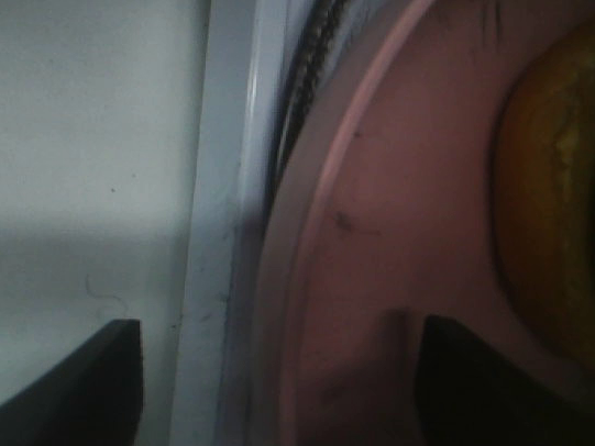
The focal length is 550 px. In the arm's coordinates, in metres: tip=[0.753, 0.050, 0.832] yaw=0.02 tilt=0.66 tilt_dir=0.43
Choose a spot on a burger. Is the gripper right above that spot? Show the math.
Burger: pixel (561, 193)
Where the gripper would land: (167, 300)
Offset right in the image ≈ 0.075 m
Offset up in the image ≈ 0.035 m
Image right, in the arm's axes = (cos(yaw), sin(yaw)) = (cos(0.02), sin(0.02)) = (1.000, 0.020)
Image up, in the arm's axes = (-sin(yaw), cos(yaw)) = (-0.020, 1.000)
Move = offset right × image right + offset up × image up = 0.075 × (1.000, 0.020) + 0.035 × (-0.020, 1.000) = (0.074, 0.037) m
Target = tip + move = (0.753, 0.050) + (0.074, 0.037) = (0.827, 0.087) m
Distance to move = √(0.074² + 0.037²) = 0.083 m
Lined up (within 0.02 m)? 0.083 ≥ 0.02, so no
